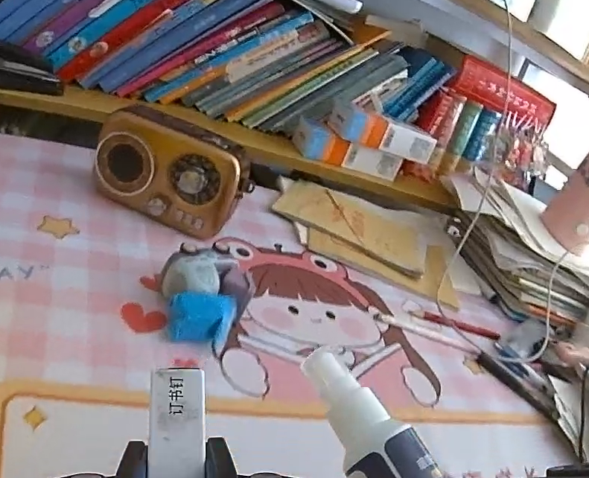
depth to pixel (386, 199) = 76.0 cm.
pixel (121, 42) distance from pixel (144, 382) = 46.0 cm.
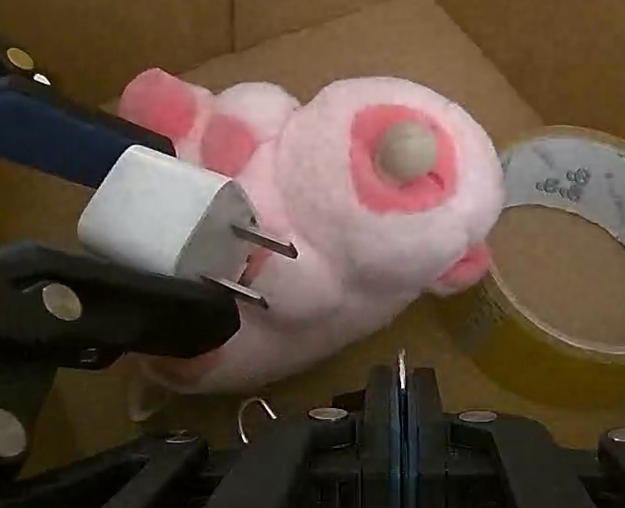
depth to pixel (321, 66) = 27.5 cm.
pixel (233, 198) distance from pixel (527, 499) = 9.1 cm.
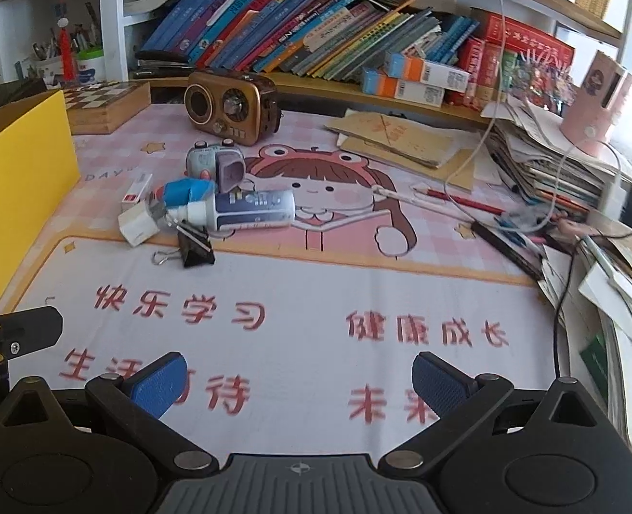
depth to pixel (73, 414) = 6.7 cm.
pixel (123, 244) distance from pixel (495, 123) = 52.8 cm.
